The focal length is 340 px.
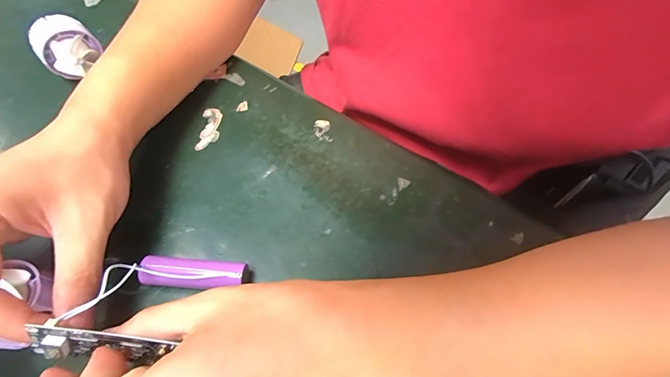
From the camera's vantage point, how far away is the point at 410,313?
158 millimetres

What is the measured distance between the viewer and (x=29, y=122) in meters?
0.308

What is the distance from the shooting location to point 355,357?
156mm

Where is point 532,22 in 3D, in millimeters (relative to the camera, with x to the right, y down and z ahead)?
(119, -99, 203)

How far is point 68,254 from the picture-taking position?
7.05 inches

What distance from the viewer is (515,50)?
21.8cm

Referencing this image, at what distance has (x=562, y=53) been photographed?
0.656ft

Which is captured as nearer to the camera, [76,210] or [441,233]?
[76,210]

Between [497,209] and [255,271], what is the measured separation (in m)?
0.184

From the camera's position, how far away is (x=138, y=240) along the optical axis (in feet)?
0.783

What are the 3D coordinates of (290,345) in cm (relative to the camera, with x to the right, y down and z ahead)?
(-1.9, 6.7, 14.3)

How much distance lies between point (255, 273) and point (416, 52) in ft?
0.681

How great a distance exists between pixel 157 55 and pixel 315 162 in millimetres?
141

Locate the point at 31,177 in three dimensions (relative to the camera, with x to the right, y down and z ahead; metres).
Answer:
(-0.154, -0.005, 0.171)

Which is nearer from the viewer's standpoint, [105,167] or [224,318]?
[224,318]

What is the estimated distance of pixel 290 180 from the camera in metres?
0.264

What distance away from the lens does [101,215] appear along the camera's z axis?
0.191 meters

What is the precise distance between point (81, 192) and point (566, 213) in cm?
39.9

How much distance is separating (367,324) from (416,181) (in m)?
0.140

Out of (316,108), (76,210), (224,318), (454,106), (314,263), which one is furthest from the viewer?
(316,108)

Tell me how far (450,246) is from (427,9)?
0.170 m

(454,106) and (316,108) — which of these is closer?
(454,106)

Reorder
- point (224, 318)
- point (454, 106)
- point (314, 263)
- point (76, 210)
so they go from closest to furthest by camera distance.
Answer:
1. point (224, 318)
2. point (76, 210)
3. point (314, 263)
4. point (454, 106)
